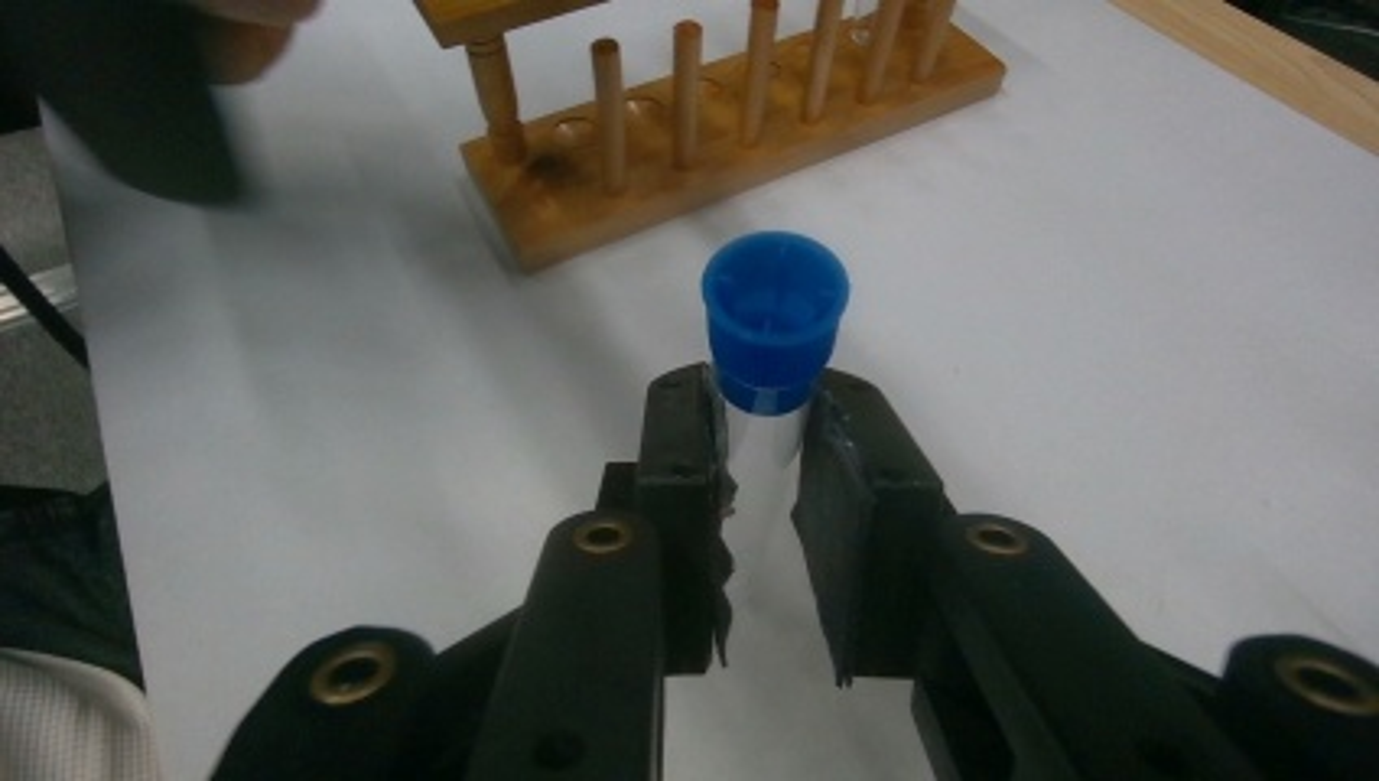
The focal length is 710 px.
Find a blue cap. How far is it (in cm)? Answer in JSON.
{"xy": [772, 274], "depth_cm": 6.9}
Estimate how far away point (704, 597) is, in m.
0.08
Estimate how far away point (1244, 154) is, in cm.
31.3
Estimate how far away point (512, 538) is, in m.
0.21
